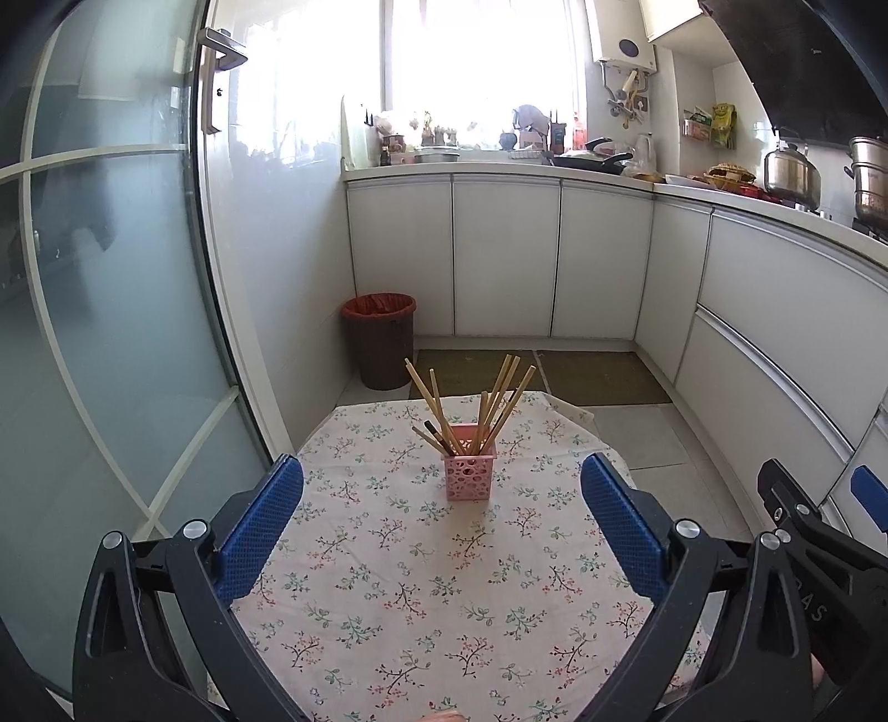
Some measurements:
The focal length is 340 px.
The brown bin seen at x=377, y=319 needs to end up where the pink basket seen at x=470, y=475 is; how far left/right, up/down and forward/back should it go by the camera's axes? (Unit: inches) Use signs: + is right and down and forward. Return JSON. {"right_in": 9.9, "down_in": 12.0, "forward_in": -23.9}
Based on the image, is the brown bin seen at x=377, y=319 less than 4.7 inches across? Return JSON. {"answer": false}
